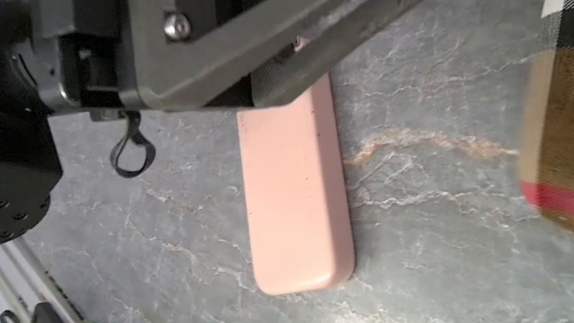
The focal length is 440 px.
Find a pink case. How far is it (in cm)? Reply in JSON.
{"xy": [289, 137], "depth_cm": 29.6}
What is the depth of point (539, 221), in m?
0.23
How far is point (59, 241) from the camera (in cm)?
51.8
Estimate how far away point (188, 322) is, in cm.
37.8
